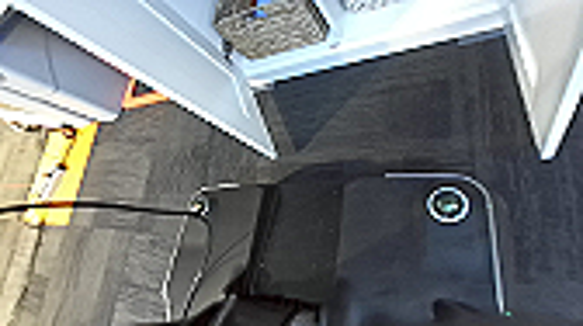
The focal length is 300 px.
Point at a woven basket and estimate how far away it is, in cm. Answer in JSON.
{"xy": [268, 26], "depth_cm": 93.7}
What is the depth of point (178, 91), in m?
0.66
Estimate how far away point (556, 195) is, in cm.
62.9
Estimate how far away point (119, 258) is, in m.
1.28
